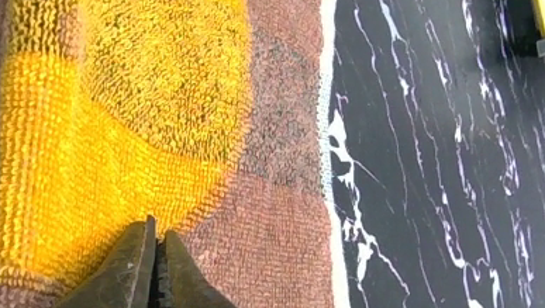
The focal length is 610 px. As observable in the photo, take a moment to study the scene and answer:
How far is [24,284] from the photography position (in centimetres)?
10.3

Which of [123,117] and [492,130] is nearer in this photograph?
[123,117]

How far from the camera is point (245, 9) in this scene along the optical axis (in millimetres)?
181

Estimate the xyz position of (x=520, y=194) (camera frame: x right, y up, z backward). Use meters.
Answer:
(0.187, -0.032, -0.507)

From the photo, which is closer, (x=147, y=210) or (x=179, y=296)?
(x=179, y=296)

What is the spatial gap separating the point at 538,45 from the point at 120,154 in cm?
47.5

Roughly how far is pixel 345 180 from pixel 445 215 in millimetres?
118

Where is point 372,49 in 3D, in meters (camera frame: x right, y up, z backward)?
(0.046, 0.049, -0.304)

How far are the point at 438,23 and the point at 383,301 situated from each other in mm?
201

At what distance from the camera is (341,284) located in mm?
203

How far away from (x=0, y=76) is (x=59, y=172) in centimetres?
2.1

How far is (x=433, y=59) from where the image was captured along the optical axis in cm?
37.8

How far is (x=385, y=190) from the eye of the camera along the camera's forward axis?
29.0 cm

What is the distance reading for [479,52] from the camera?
18.57 inches

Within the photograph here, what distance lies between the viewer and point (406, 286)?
293mm

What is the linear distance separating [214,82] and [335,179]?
0.322 feet

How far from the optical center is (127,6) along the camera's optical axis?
14.3cm

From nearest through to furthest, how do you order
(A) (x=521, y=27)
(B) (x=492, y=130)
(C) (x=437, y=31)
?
(C) (x=437, y=31), (B) (x=492, y=130), (A) (x=521, y=27)

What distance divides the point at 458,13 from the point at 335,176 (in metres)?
0.24

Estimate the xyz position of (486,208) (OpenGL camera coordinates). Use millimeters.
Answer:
(135, -36, -423)

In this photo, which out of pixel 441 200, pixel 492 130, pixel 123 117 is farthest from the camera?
pixel 492 130

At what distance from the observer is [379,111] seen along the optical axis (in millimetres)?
298

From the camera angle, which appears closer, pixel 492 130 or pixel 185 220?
pixel 185 220
